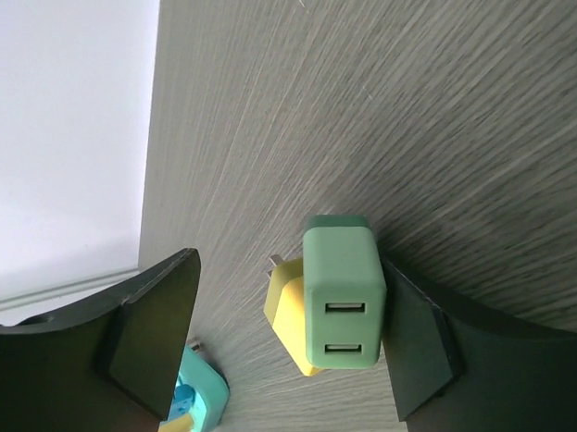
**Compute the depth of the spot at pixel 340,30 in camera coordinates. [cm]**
The distance between the lens and the spot at pixel 340,30 is 14.3 cm.

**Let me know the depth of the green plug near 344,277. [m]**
The green plug near 344,277 is at a depth of 0.108 m.

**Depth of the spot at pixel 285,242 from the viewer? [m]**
Looking through the camera, the spot at pixel 285,242 is about 0.217 m away.

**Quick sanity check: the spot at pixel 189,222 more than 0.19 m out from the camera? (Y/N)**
Y.

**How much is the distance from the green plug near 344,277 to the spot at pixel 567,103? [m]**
Measured in 3D, the distance from the green plug near 344,277 to the spot at pixel 567,103 is 0.071 m.

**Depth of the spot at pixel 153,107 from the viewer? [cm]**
The depth of the spot at pixel 153,107 is 45.7 cm.

